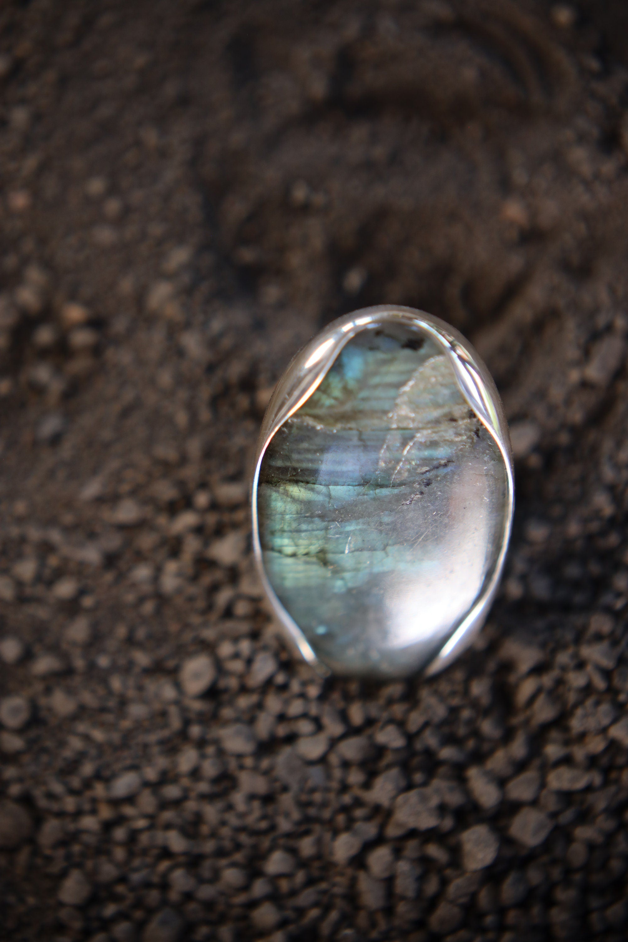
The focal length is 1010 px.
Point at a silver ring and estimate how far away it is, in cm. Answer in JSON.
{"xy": [384, 495], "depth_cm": 8.3}
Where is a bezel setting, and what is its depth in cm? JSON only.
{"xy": [472, 393], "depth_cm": 8.1}
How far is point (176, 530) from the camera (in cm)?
9.2
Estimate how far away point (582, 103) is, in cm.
10.2
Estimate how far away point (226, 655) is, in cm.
8.8
